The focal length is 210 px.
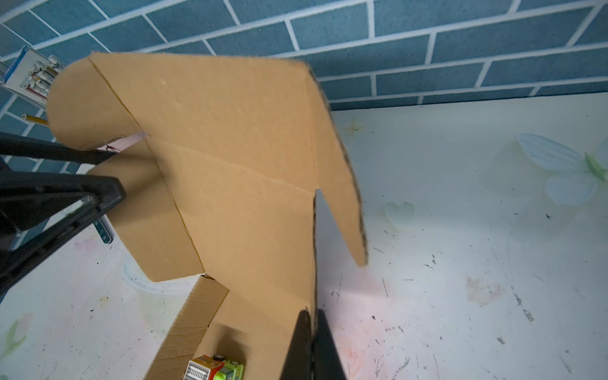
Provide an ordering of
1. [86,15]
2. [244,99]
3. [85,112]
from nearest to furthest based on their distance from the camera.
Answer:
[244,99] → [85,112] → [86,15]

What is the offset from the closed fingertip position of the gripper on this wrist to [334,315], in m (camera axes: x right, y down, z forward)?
(0.029, 0.071, 0.145)

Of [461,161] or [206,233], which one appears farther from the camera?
[461,161]

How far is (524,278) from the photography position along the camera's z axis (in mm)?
203

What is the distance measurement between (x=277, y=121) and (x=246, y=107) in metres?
0.016

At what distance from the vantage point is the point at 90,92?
0.422 ft

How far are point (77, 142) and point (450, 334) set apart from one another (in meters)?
0.330

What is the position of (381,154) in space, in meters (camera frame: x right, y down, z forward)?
(0.099, -0.057, 0.293)

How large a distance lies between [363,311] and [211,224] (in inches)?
6.96

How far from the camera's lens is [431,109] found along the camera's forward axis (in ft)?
0.968

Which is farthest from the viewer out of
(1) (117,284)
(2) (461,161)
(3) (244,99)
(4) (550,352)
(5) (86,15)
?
(1) (117,284)

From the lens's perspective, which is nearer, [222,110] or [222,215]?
[222,110]

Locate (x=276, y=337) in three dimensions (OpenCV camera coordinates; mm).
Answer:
(-38, 150, 248)

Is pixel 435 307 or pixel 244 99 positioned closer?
pixel 244 99

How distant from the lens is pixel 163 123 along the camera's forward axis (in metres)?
0.134

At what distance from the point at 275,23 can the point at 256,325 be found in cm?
33.8

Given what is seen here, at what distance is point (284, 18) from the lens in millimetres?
247

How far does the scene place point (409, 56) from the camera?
257 mm

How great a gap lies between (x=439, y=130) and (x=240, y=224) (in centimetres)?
27.3

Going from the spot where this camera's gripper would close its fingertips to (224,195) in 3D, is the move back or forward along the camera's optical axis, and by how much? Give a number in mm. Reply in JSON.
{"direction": "forward", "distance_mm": 53}

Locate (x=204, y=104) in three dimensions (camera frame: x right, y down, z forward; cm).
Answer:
(-5.0, -4.2, 10.2)

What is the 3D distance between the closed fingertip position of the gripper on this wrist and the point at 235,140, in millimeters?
87

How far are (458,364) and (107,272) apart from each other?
1.695 ft

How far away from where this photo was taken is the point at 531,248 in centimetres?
20.9

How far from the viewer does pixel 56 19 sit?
313 millimetres

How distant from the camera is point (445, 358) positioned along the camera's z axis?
199 mm

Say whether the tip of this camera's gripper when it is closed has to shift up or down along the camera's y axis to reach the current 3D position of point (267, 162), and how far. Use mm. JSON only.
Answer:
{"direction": "up", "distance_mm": 67}
